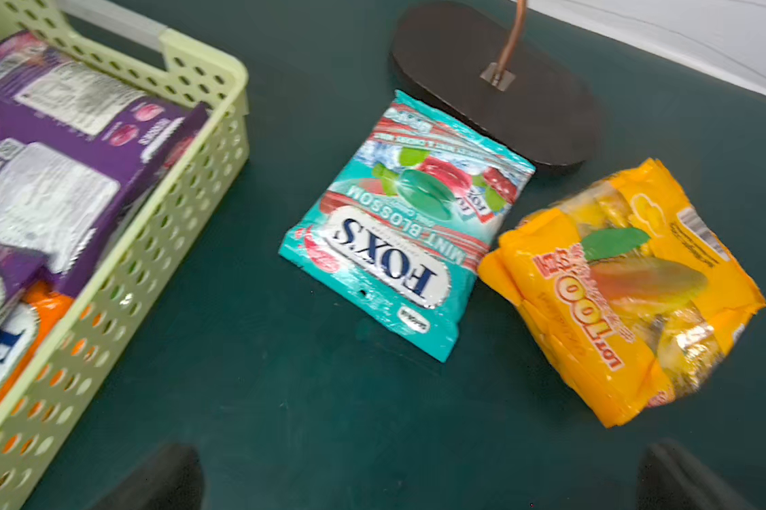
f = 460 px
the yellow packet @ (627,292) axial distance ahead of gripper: 202 millimetres
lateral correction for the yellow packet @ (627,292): Right: 148 millimetres
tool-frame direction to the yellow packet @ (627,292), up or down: Down
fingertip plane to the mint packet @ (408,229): 242 millimetres
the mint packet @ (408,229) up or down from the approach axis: Down
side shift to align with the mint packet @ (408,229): Left: 6 millimetres
